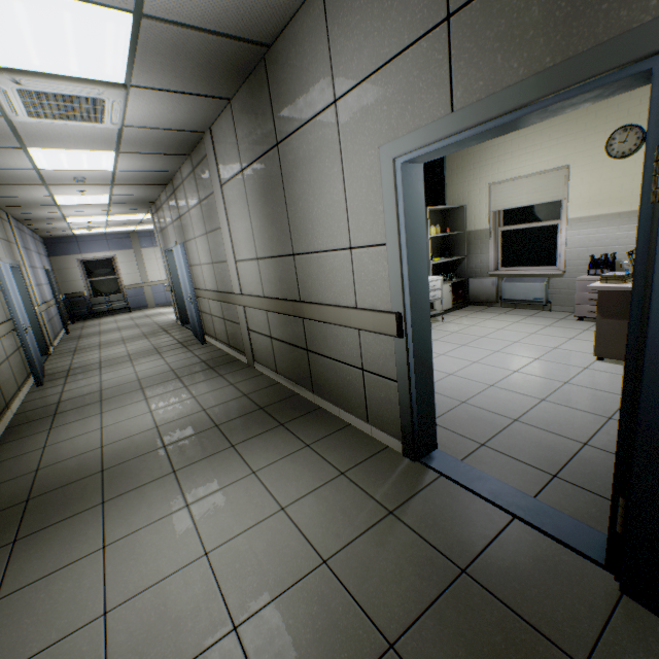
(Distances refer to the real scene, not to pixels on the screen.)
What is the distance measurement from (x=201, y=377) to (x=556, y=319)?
5805 millimetres

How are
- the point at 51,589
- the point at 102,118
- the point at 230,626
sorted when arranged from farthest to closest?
the point at 102,118, the point at 51,589, the point at 230,626

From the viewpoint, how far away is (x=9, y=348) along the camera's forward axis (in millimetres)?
5074

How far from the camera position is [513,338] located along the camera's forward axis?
16.0 feet

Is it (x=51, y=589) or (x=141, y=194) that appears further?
(x=141, y=194)

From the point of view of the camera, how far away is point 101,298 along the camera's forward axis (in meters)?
13.6

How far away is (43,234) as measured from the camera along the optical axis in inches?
449

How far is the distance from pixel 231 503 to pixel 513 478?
6.31 ft

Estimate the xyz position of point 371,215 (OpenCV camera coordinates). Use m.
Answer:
(0.29, -0.79, 2.28)

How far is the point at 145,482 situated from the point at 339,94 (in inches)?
128

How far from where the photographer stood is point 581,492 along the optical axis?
2.01 meters

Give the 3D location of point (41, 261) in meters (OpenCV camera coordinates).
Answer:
(-9.27, -2.20, 10.61)

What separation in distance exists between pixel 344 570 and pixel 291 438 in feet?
4.53

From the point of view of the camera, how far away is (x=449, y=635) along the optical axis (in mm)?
1382

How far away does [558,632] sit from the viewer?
1.35 m

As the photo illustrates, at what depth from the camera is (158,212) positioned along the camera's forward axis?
8.45 metres

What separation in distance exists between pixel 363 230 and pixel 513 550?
2096mm

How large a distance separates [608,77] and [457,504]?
217 cm

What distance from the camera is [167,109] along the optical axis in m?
3.58

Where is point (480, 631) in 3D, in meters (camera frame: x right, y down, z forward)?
(0.63, 1.27, 1.38)

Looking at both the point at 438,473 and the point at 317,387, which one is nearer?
the point at 438,473

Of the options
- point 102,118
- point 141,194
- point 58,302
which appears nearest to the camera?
point 102,118

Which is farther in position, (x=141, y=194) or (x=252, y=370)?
(x=141, y=194)
